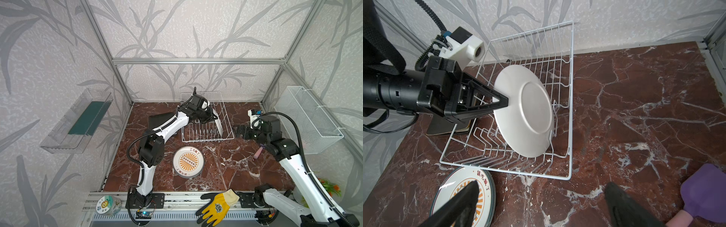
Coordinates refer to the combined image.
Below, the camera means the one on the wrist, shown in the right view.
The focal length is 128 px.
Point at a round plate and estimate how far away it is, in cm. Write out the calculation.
Position in the image: (526, 115)
Edge pixels: (511, 65), (534, 157)
Span in the image = sqrt((534 - 511)^2 + (157 - 65)^2) = 95 px
True span: about 20.3 cm
Distance = focal length * true span / span in the image = 128 * 20.3 / 95 = 27.4 cm
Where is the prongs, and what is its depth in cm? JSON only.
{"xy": [481, 135], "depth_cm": 47.2}
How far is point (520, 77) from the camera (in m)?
0.29
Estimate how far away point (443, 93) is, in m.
0.17
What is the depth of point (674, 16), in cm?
39.0
